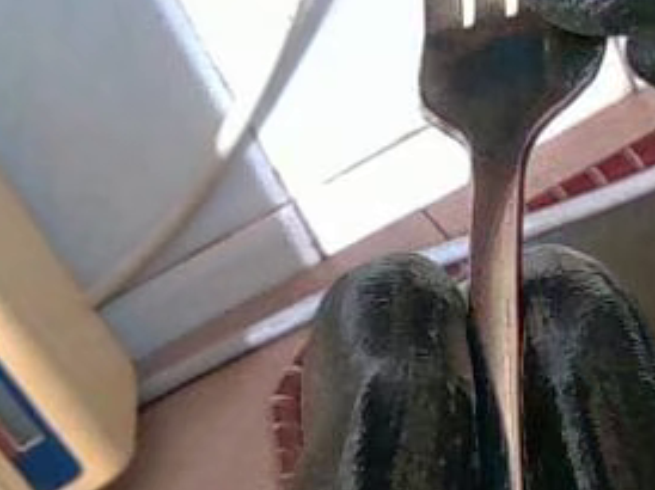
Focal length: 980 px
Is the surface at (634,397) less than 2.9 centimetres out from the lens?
No
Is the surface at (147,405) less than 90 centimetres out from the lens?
Yes
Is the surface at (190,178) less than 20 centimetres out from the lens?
No
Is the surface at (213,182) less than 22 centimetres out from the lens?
No
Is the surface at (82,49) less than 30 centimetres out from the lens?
No
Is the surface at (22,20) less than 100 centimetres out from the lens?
Yes
